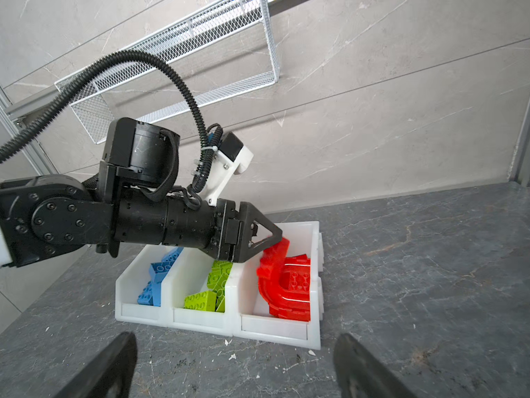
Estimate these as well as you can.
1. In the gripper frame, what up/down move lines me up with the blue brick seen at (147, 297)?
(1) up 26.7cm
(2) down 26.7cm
2
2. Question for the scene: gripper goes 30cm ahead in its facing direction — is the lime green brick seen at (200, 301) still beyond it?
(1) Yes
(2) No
2
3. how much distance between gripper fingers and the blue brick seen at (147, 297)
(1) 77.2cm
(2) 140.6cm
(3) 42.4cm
3
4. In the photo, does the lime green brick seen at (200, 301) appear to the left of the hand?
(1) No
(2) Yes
2
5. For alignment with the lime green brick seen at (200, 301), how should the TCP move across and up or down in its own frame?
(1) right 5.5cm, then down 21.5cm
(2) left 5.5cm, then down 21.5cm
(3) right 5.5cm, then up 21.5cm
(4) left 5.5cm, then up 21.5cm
2
